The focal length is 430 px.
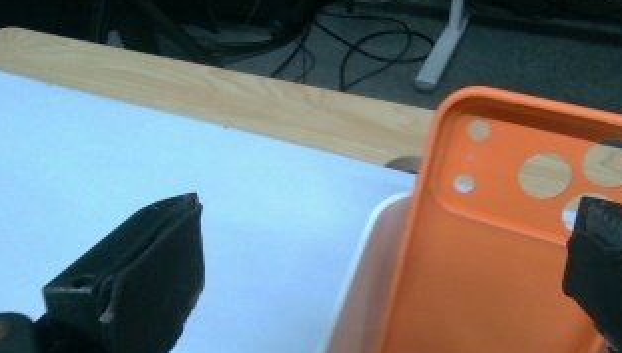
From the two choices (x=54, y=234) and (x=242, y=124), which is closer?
(x=54, y=234)

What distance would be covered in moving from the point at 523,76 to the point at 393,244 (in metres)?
1.42

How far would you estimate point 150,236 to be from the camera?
0.08 metres

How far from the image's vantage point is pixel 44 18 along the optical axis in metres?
1.32

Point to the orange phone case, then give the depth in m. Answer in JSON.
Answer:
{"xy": [505, 286], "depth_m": 0.157}

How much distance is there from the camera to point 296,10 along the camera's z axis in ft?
5.35

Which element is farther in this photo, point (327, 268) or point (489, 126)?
point (327, 268)

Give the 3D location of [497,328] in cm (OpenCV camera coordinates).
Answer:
(7.3, 5.9, 16.2)

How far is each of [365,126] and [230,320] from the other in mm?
200

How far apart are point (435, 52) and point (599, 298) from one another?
1492mm

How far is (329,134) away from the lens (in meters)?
0.37

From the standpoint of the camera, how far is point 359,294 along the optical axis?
0.520ft

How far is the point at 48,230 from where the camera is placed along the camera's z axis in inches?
11.85

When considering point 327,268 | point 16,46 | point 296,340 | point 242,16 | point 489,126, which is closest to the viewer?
point 489,126

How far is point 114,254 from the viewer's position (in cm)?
7.0

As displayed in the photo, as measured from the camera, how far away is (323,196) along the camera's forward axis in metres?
0.29

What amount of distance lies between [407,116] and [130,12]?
52.96 inches

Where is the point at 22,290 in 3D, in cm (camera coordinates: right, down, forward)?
(-17.3, 6.9, 27.0)
